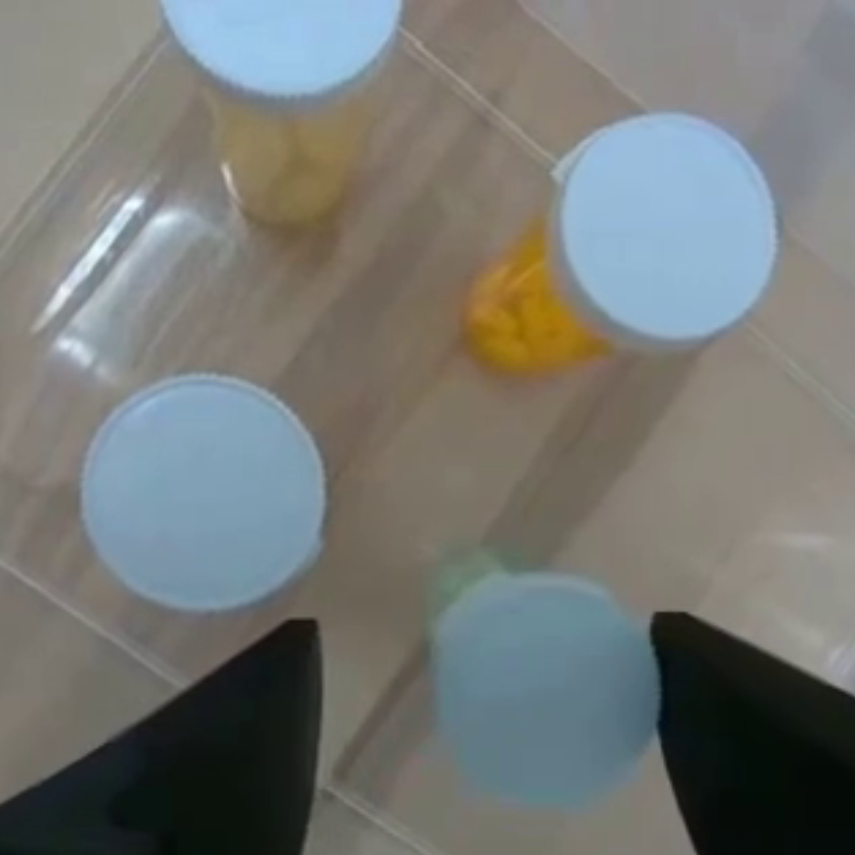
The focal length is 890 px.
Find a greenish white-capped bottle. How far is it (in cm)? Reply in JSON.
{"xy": [542, 681], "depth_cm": 10.3}
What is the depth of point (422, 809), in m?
0.170
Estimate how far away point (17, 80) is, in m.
0.151
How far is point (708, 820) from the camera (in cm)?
8.8
